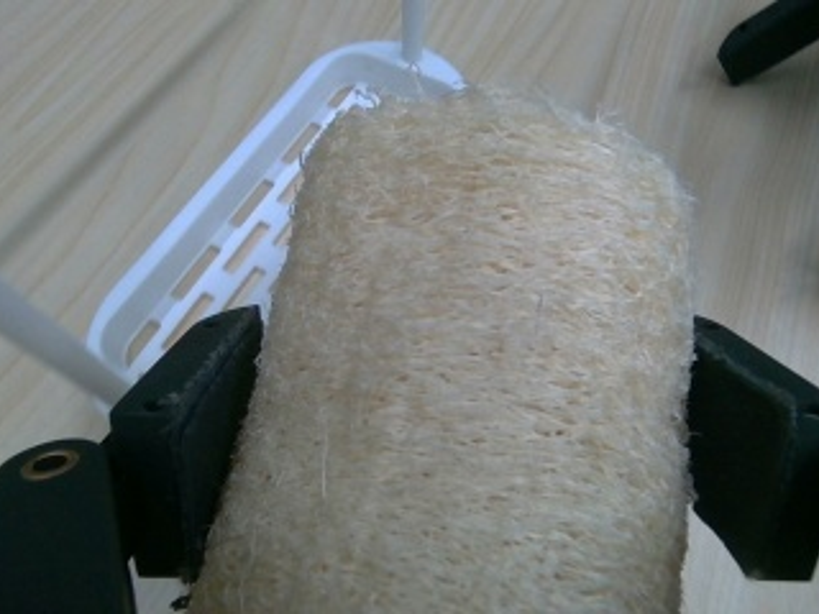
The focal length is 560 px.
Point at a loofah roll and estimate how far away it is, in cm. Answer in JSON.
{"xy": [459, 479], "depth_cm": 5.6}
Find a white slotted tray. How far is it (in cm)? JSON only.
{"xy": [208, 267], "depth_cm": 18.3}
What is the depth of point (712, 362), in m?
0.078
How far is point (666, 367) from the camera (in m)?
0.069
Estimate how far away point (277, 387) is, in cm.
6.9
